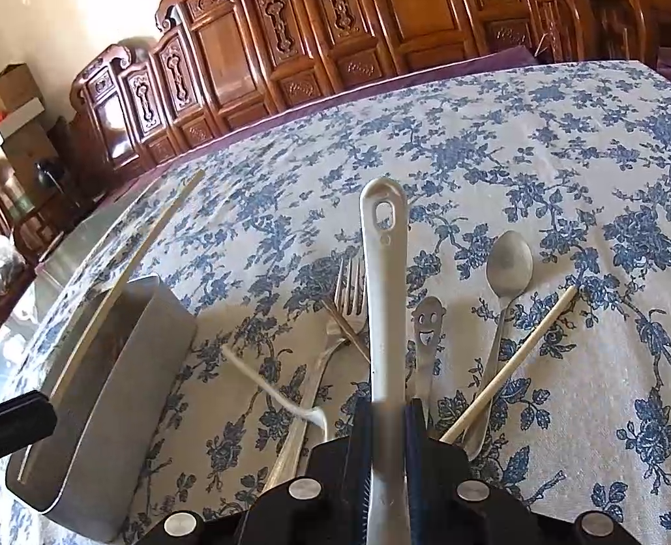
<question>What's the distance to pixel x=118, y=510 from the camera position? (in cm) Round it. Number only.</question>
<answer>20</answer>
<question>i need the depth for the white ladle near x=384, y=278
(in cm) Round it. Number only.</question>
<answer>11</answer>
<question>Tell me the distance from the viewpoint to pixel x=626, y=245. (in cm) Round it. Number only.</question>
<answer>21</answer>
